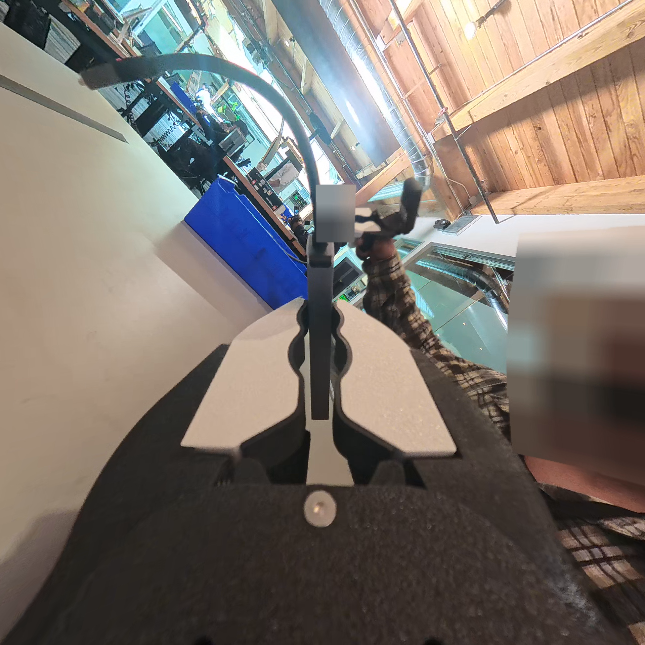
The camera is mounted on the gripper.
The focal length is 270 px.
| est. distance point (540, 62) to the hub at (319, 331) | 3.50 metres. |
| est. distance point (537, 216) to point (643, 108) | 1.10 metres. |
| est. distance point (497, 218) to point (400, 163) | 1.54 metres. |
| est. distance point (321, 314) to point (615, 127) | 3.61 metres. |
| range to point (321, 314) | 0.12 metres. |
